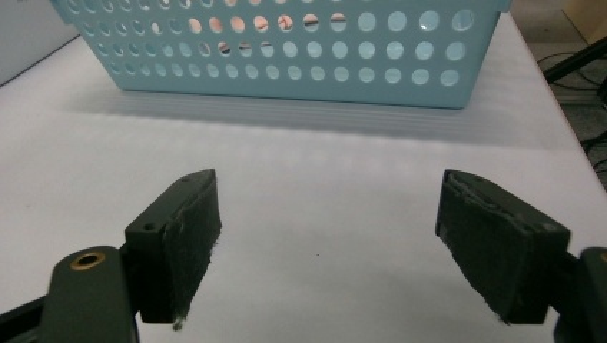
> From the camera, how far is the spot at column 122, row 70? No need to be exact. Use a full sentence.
The range from the camera to the spot at column 122, row 70 is 24 cm.
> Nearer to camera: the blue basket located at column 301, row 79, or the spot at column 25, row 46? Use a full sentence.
Weighing the blue basket located at column 301, row 79 against the spot at column 25, row 46 for camera distance, the nearer is the blue basket located at column 301, row 79.
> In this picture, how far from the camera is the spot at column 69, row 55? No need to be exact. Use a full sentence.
The range from the camera to the spot at column 69, row 55 is 34 cm.
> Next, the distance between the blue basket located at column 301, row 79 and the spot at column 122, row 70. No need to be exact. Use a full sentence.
Taking depth into account, the blue basket located at column 301, row 79 and the spot at column 122, row 70 are 15 cm apart.
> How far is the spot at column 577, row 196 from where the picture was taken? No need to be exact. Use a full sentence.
In this image, the depth of the spot at column 577, row 196 is roughly 13 cm.
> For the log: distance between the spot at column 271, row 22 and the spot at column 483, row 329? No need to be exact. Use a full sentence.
The direct distance between the spot at column 271, row 22 and the spot at column 483, row 329 works out to 17 cm.
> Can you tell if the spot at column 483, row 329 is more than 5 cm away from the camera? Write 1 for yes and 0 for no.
1
